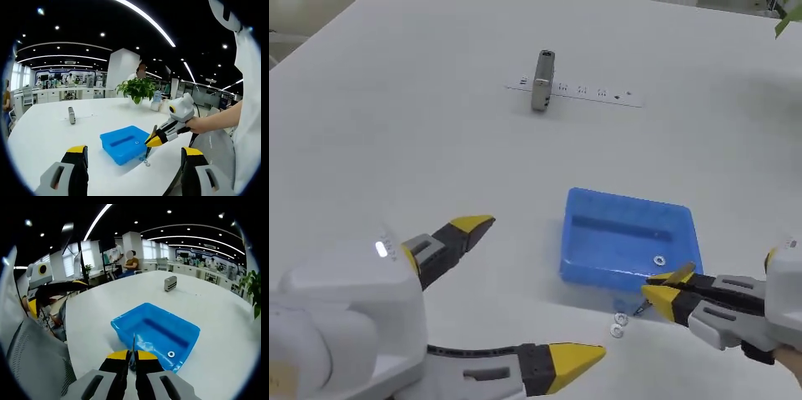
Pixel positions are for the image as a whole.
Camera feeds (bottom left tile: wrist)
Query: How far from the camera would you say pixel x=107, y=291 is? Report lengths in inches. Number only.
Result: 21.2
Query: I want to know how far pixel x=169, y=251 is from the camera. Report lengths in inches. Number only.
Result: 197.7
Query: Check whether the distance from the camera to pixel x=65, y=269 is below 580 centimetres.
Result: Yes.
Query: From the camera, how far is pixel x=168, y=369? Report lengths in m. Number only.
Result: 0.123
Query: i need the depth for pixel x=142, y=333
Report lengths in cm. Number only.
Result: 21.6
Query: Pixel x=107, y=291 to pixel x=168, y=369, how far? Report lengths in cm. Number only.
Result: 52.9
